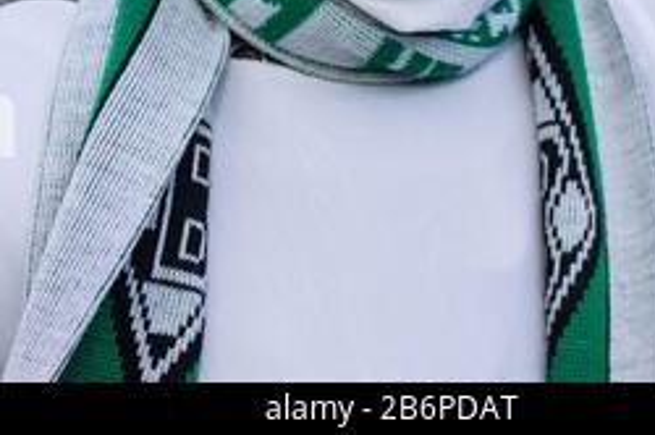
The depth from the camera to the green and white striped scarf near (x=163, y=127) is 1.343 metres.
